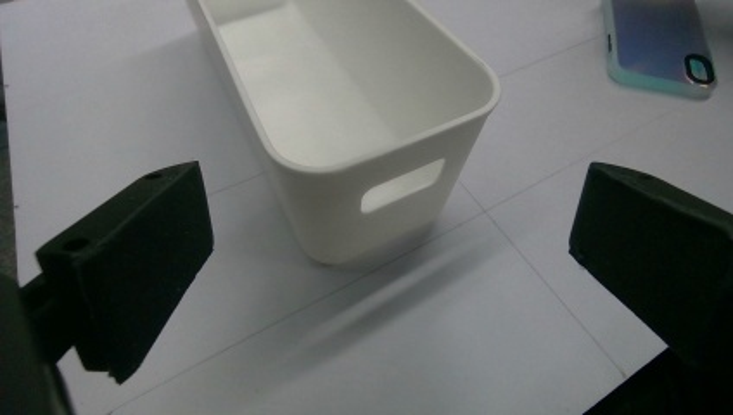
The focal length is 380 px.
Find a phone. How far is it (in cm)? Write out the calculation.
Position in the image: (657, 44)
Endpoints: (607, 50), (709, 50)
Apparent size = 709 - 607 = 102 px
Physical size ~ 7.9 cm
Distance = focal length * physical size / apparent size = 380 * 7.9 / 102 = 29.4 cm
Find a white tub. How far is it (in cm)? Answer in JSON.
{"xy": [484, 87], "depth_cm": 15.5}
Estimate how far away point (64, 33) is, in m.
0.32
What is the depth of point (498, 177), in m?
0.24
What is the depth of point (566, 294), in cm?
20.2
